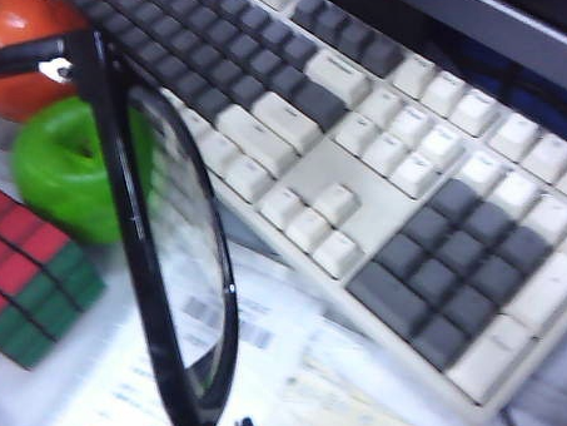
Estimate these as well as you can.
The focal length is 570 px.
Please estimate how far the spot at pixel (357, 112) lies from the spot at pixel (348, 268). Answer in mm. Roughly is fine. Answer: 88 millimetres
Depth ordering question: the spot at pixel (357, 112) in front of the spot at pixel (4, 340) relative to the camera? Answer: nope
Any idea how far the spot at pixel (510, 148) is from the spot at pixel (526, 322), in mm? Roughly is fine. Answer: 85 millimetres
